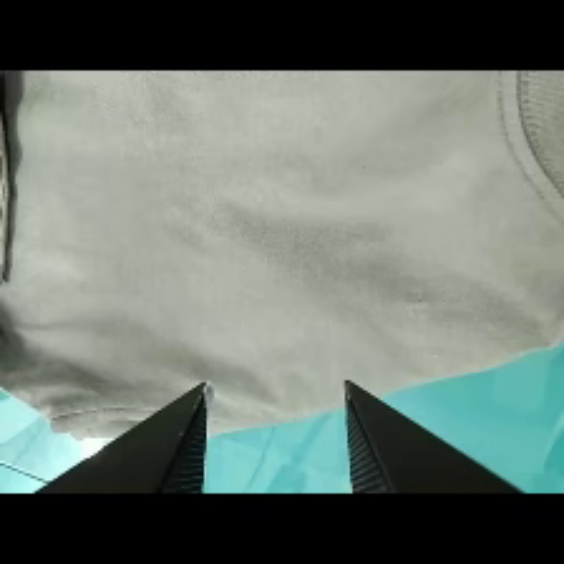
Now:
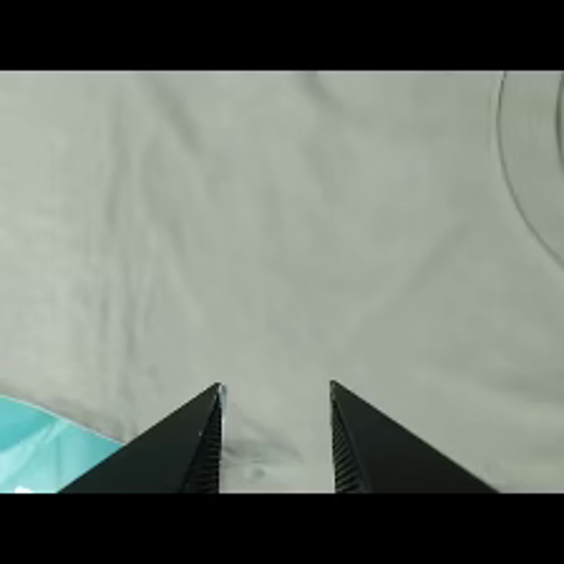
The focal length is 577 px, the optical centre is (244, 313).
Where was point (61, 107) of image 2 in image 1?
out of view
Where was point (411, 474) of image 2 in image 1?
on the gripper
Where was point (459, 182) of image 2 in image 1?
out of view
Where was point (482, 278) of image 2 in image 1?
out of view
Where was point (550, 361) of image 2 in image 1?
out of view
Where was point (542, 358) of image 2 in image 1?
out of view
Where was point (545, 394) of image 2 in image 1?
out of view
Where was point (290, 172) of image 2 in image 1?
out of view
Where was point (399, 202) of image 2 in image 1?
out of view
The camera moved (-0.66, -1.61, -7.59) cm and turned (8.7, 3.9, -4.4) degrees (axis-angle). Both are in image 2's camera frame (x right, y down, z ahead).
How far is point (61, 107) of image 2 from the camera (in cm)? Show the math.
Match in image 1: out of view, so can't triangulate
Depth by eye ≈ 42.2 cm
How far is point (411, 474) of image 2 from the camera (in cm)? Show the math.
Match in image 1: it moves with the camera, so can't triangulate
Depth by eye ≈ 11.3 cm
